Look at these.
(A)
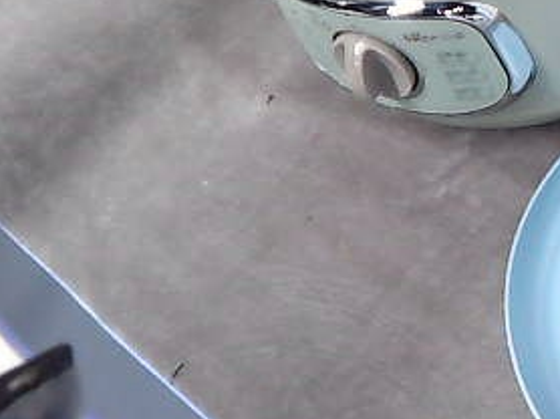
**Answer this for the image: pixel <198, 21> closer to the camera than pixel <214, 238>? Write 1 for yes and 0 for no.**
0

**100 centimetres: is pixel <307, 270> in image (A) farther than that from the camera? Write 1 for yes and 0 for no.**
0

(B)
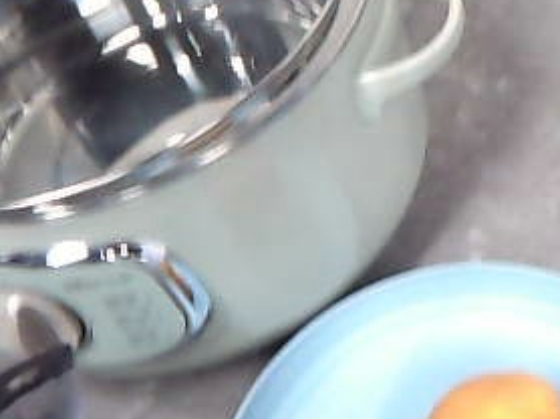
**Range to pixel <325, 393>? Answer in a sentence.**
In this image, the depth of pixel <325, 393> is roughly 40.1 centimetres.

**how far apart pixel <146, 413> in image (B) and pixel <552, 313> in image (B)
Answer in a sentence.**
A straight line from pixel <146, 413> in image (B) to pixel <552, 313> in image (B) would be 19.0 centimetres long.

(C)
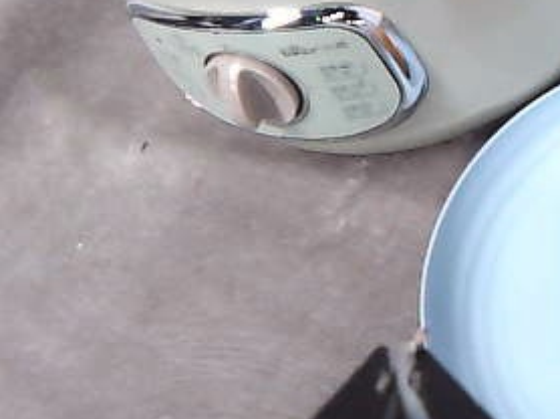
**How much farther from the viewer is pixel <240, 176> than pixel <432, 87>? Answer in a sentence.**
Along the optical axis, pixel <240, 176> is offset behind pixel <432, 87> by 9.9 centimetres.

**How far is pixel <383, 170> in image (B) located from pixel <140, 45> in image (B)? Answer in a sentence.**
The 3D distance between pixel <383, 170> in image (B) and pixel <140, 45> in image (B) comes to 18.1 centimetres.

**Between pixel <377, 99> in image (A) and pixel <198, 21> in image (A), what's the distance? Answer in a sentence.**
A straight line from pixel <377, 99> in image (A) to pixel <198, 21> in image (A) would be 21.0 centimetres long.

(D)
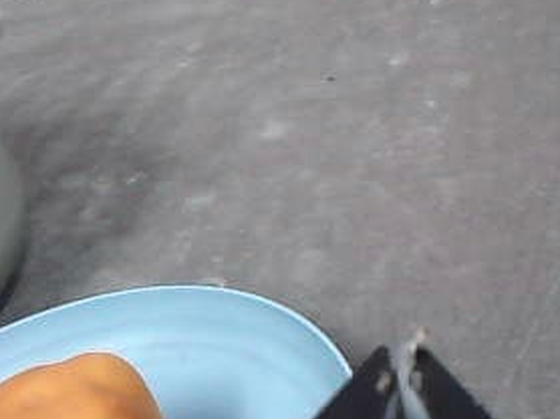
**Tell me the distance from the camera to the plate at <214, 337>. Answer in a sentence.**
Along the camera's viewing axis, the plate at <214, 337> is 33.7 centimetres out.

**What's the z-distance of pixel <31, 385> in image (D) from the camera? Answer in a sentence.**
The image puts pixel <31, 385> in image (D) at a depth of 26.5 centimetres.

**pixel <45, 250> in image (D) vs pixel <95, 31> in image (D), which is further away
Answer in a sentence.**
Comparing how far pixel <45, 250> in image (D) and pixel <95, 31> in image (D) are from the camera, the farther is pixel <95, 31> in image (D).

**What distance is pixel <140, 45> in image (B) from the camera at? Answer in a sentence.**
Pixel <140, 45> in image (B) is at a depth of 51.0 centimetres.

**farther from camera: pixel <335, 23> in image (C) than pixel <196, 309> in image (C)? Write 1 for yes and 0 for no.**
0

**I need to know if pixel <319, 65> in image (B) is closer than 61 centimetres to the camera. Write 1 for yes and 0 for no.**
1

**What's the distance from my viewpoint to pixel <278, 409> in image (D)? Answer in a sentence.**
From where the picture was taken, pixel <278, 409> in image (D) is about 30.5 centimetres away.

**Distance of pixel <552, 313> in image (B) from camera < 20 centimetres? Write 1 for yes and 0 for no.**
0

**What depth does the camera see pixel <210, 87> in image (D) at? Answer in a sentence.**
Looking through the camera, pixel <210, 87> in image (D) is about 55.7 centimetres away.

